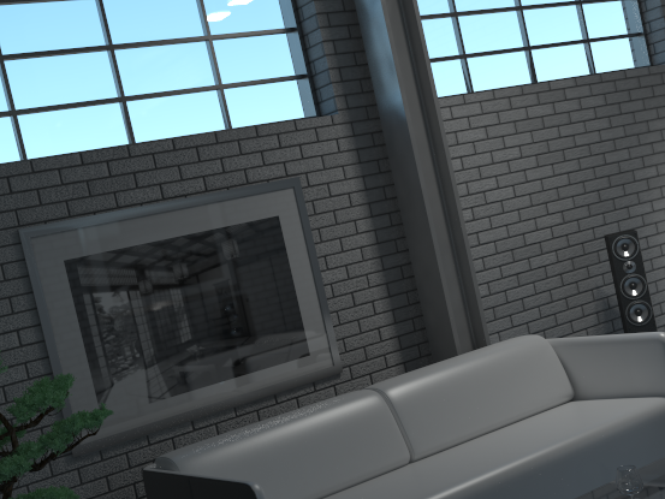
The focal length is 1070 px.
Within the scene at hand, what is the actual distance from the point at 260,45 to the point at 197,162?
0.88 meters

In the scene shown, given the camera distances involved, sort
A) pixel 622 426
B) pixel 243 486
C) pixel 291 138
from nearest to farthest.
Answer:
pixel 243 486, pixel 622 426, pixel 291 138

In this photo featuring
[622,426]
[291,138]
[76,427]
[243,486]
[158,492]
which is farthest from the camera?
[291,138]

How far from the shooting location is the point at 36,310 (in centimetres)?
452

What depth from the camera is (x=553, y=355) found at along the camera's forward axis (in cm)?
521

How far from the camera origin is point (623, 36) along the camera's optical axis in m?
7.26

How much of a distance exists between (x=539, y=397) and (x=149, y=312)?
186 cm

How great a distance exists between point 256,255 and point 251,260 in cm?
4

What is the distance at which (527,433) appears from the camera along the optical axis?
4615mm

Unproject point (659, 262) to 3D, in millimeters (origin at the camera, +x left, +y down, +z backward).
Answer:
(-2084, 90, -6939)

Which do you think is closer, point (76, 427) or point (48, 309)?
point (76, 427)

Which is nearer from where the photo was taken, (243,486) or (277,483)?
(243,486)

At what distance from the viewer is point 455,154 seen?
6029 mm

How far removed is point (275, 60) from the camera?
564 centimetres

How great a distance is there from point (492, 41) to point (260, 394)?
9.10 feet

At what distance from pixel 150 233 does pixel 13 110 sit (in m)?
0.82

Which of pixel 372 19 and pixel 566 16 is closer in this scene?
pixel 372 19

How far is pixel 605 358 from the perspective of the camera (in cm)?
501

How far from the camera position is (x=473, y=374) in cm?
491

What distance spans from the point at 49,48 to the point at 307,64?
1405 millimetres

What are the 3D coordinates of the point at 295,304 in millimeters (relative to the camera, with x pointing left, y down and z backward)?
(186, 275, -5275)

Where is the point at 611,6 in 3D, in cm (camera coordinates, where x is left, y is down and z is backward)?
(-183, -159, -725)

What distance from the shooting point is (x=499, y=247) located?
6146mm
